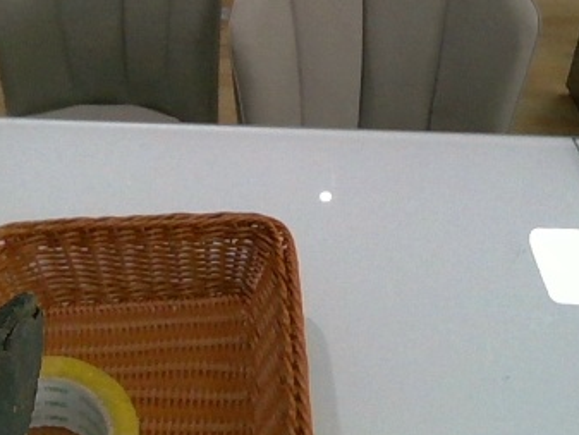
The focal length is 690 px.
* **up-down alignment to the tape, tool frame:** Down: 0.27 metres.
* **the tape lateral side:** Left.
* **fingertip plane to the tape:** 0.21 metres.
